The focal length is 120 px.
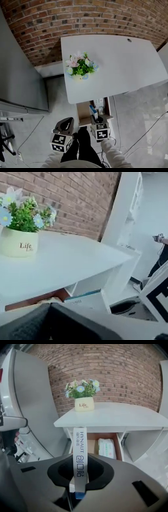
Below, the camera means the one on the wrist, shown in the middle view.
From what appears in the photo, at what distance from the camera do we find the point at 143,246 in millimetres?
2732

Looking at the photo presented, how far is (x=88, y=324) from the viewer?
7.3cm

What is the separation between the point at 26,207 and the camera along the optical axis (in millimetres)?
259

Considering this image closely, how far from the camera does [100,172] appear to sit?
125.0 centimetres

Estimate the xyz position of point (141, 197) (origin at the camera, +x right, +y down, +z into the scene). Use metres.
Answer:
(1.198, -1.114, 2.196)

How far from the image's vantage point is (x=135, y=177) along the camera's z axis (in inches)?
60.22

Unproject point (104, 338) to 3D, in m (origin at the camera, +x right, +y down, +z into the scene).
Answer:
(0.013, 0.045, 0.059)

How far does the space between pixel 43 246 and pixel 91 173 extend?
1.074 metres

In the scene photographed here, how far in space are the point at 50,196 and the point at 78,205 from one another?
1.334 feet

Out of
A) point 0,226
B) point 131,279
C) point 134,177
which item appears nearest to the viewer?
point 0,226

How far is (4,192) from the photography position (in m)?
0.515

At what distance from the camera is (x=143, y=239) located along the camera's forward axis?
2720mm

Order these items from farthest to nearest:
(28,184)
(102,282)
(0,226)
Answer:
(102,282), (28,184), (0,226)

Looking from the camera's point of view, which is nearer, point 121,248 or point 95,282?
point 95,282

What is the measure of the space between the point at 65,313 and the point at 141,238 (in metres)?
2.999

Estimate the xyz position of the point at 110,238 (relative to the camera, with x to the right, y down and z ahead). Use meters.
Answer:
(0.394, -0.258, 1.806)

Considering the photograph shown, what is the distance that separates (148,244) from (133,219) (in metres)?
0.844

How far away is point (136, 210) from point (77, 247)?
74.96 inches

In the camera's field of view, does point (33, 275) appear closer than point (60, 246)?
Yes

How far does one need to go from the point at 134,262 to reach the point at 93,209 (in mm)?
909

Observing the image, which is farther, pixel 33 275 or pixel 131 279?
pixel 131 279

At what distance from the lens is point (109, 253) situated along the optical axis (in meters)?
0.880

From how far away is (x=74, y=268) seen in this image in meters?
0.387
